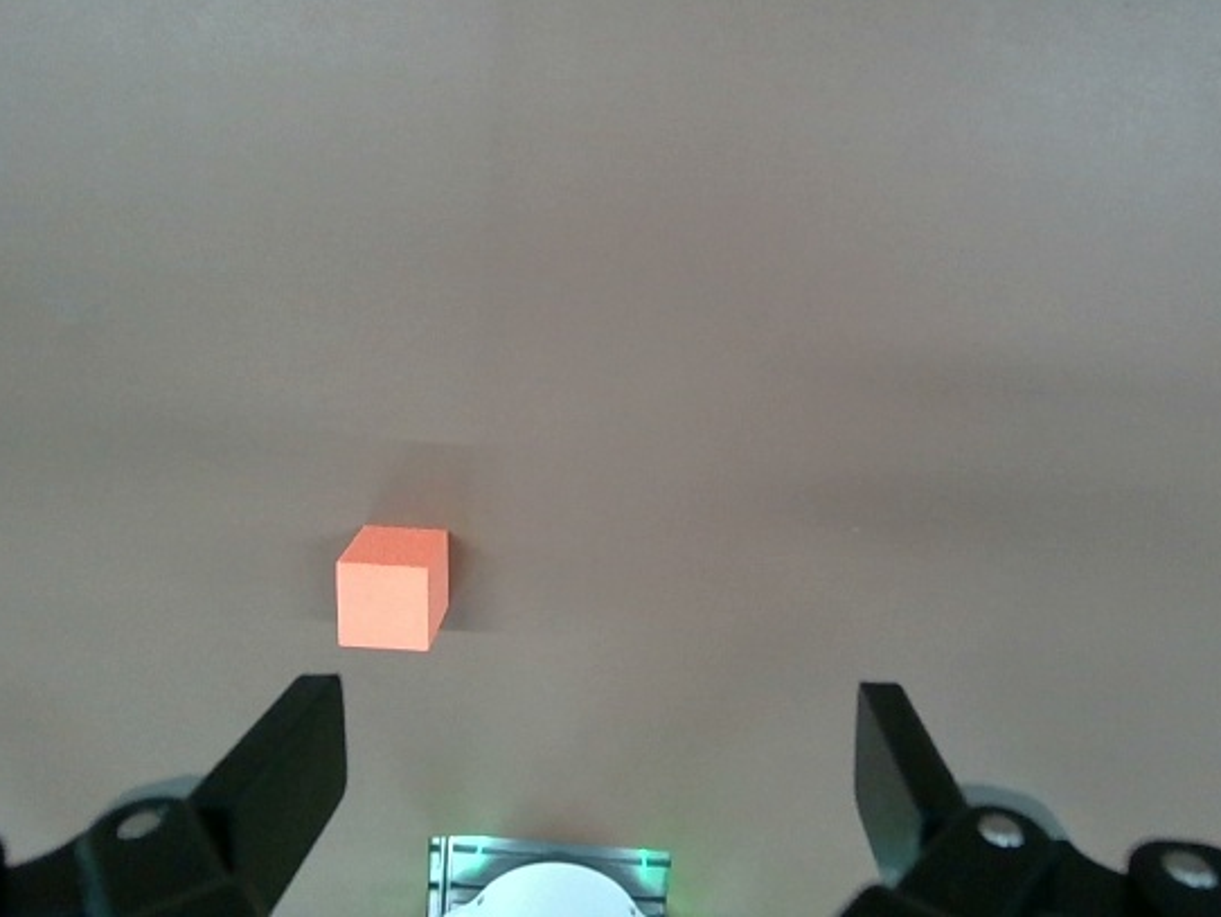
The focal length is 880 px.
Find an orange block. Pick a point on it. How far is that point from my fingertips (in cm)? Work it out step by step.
Where the fingertips would meet: pixel (608, 697), depth ≈ 16.4 cm
Orange block: pixel (393, 573), depth ≈ 57.1 cm
Ahead = object depth − fingertip depth = 57.1 − 16.4 = 40.7 cm
Right of the fingertips ≈ -16.8 cm
Down from the fingertips ≈ 6.7 cm
Straight-line distance = √(ahead² + right² + down²) = √(40.7² + (-16.8)² + 6.7²) = 44.5 cm
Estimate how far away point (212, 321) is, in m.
0.579
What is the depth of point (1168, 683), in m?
0.673
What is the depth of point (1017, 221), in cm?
57.3
